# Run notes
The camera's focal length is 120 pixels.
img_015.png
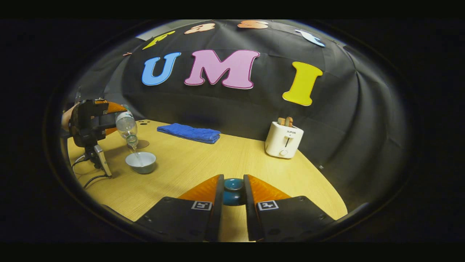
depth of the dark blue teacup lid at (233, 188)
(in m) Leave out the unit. 0.121
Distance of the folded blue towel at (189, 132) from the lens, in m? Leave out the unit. 0.587
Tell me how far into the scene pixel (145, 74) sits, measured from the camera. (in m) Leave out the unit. 0.590
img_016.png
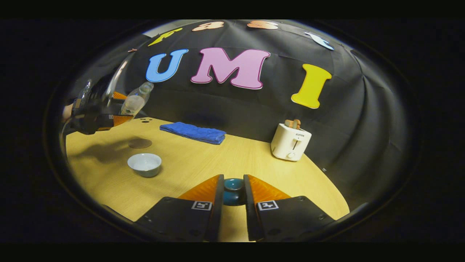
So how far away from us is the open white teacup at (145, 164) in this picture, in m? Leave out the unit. 0.218
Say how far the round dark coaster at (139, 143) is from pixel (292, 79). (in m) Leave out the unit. 0.775
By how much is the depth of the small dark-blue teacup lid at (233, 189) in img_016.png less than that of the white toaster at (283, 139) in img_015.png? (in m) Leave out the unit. 0.311
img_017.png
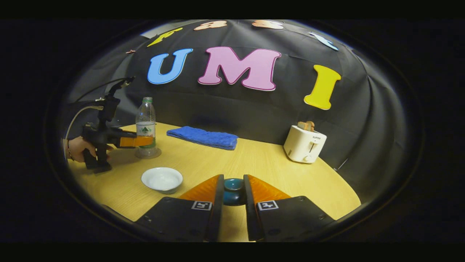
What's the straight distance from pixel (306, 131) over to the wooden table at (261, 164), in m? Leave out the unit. 0.255
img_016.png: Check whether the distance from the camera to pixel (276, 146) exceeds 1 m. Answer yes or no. no
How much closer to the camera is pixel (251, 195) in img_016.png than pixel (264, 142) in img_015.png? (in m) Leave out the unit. 0.574
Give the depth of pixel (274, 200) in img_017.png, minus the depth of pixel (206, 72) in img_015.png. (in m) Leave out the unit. -0.484
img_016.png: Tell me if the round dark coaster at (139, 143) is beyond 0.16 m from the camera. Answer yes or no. yes
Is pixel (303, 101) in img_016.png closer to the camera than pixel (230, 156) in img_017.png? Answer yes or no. no
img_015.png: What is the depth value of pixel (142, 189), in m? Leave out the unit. 0.163
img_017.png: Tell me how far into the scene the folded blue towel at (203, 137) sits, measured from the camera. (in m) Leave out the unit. 0.535
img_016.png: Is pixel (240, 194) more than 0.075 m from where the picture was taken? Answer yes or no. yes
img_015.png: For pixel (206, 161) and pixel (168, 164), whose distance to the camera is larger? pixel (206, 161)
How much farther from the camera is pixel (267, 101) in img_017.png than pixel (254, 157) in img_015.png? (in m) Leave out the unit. 0.103
